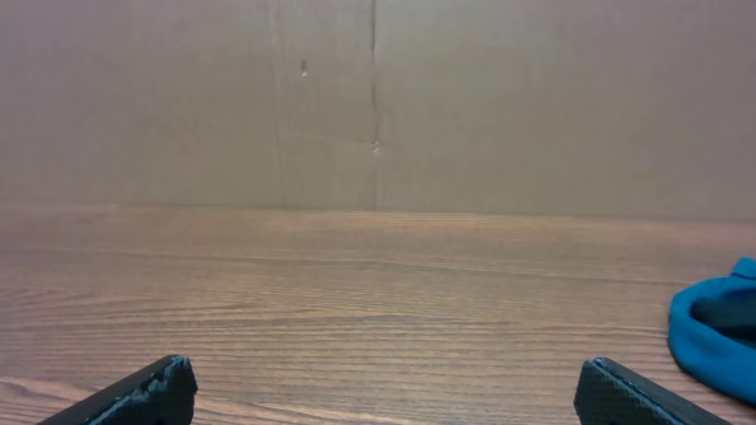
lateral move to align with the black fabric at column 751, row 316: right: 0.310 m
the black fabric at column 751, row 316 distance to camera: 0.347 m
